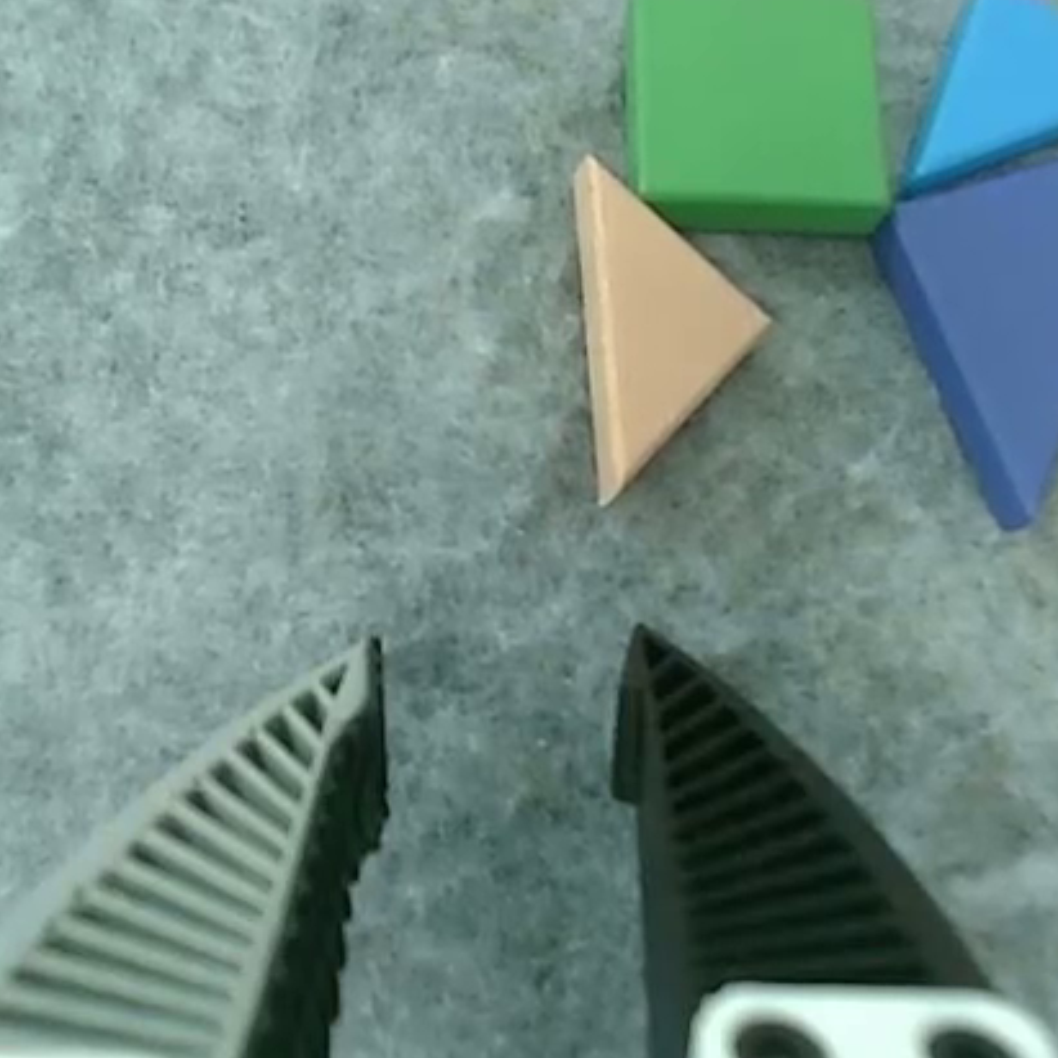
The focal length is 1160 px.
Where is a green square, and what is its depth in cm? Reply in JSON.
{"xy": [752, 78], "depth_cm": 16.2}
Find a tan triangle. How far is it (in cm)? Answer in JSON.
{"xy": [673, 325], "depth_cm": 15.3}
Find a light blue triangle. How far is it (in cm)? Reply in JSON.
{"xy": [1033, 78], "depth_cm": 16.8}
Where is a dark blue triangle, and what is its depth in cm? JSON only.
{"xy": [1005, 266], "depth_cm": 16.2}
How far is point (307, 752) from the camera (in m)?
0.111
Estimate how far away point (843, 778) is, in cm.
15.2
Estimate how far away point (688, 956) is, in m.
0.086
